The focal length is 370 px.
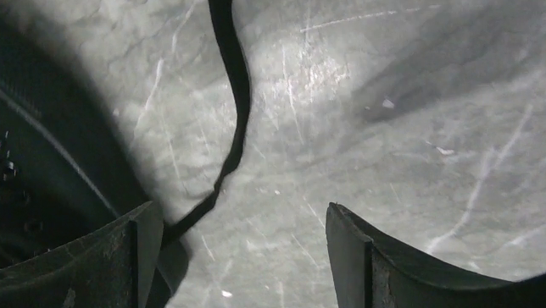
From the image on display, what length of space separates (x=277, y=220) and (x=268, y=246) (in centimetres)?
3.0

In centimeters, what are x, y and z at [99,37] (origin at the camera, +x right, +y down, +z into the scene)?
(-7.7, -5.2, 16.2)

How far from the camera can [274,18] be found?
0.141 metres

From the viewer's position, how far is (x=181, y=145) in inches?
7.72

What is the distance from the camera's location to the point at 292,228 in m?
0.223

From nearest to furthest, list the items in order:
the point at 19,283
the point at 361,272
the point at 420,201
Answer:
1. the point at 19,283
2. the point at 361,272
3. the point at 420,201

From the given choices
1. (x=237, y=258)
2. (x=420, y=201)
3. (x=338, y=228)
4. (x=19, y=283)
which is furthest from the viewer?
(x=237, y=258)

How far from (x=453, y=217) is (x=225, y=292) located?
189 millimetres

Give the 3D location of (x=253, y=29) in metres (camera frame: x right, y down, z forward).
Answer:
(-0.008, -0.049, 0.145)

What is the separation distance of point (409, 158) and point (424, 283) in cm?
11.4

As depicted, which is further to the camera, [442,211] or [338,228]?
[442,211]

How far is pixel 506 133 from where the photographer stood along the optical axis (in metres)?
0.153

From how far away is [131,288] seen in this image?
0.112 metres

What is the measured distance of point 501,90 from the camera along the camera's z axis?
0.464ft

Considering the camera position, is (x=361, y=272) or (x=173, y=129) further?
(x=173, y=129)

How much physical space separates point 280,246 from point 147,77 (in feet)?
0.439

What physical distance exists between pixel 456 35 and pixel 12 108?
18.1 centimetres

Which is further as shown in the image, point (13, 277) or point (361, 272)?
point (361, 272)

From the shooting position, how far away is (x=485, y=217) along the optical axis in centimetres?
18.5

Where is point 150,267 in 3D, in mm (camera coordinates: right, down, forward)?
(-45, 42, 133)

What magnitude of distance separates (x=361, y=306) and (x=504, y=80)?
0.327 feet

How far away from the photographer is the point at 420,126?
15.9cm

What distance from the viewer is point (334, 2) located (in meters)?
0.133
